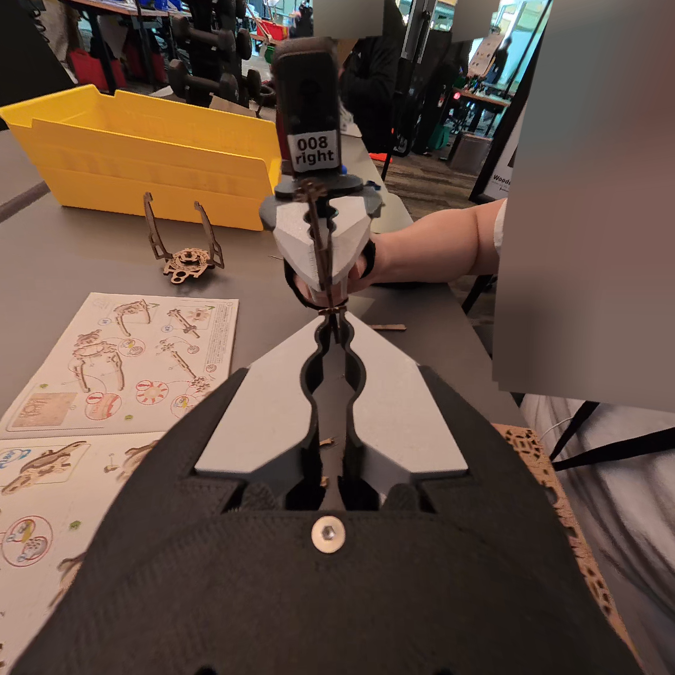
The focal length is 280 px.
[request] How far is the grey table located at column 73, row 255 from where the picture was taken?
(a) 100 millimetres (b) 56 millimetres (c) 179 millimetres (d) 321 millimetres
[reply] (d) 321 millimetres
[request] Order the yellow bin located at column 146, row 157 and the smaller gear located at column 331, row 310 by distance to the camera: which is closest?
(a) the smaller gear (b) the yellow bin
[reply] (a) the smaller gear
[request] depth from camera for the partly built wooden assembly located at column 188, row 255
(a) 159 millimetres (b) 327 millimetres
[reply] (b) 327 millimetres
[request] Estimate depth: the loose stick located at column 387, row 327.
(a) 83 millimetres (b) 166 millimetres (c) 332 millimetres (d) 662 millimetres
[reply] (c) 332 millimetres
[request] What's the camera's distance to point column 325, row 121?
(a) 216 millimetres (b) 440 millimetres
[reply] (a) 216 millimetres
